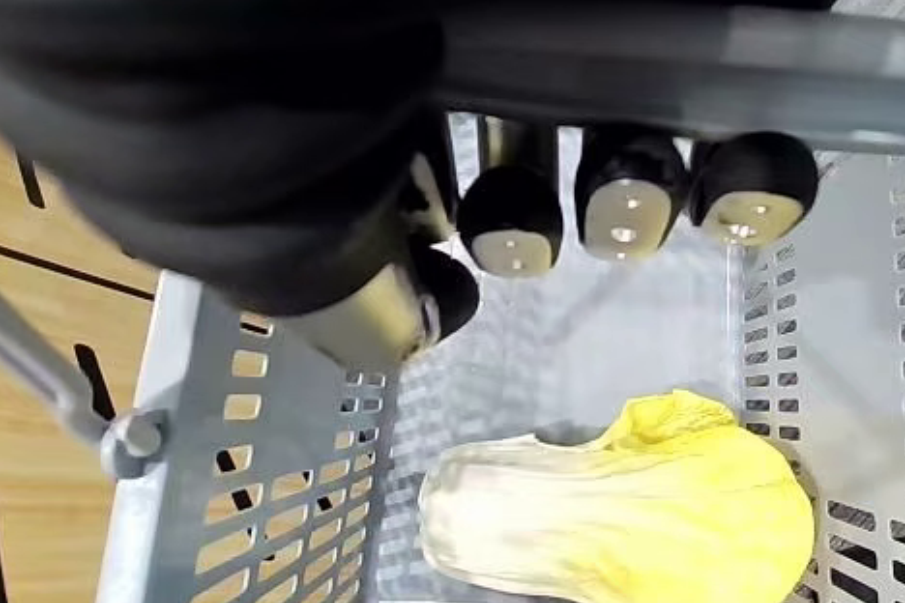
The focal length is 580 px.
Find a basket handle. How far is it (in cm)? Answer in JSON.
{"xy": [788, 80], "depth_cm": 6.9}
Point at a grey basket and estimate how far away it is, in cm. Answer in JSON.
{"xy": [283, 426], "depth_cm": 21.8}
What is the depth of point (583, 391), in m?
0.33
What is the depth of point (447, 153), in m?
0.09
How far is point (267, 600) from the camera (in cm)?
22.6
